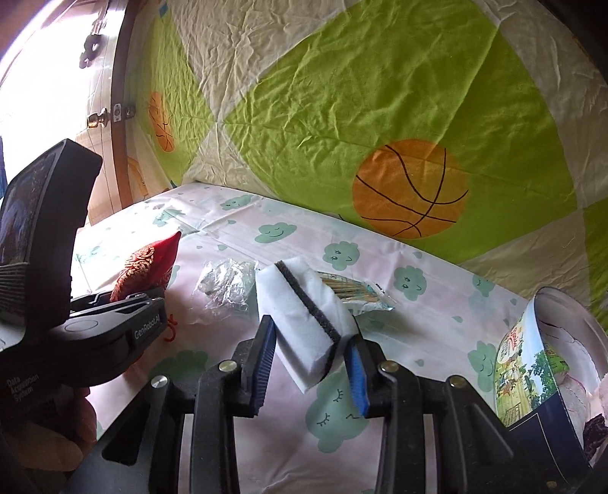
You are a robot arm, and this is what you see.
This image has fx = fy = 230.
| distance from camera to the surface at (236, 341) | 17.3 cm |
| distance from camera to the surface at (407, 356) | 17.5 cm |
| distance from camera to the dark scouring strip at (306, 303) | 10.1 cm |
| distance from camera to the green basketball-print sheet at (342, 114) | 23.9 cm |
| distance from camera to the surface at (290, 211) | 37.0 cm |
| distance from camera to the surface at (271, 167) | 33.8 cm |
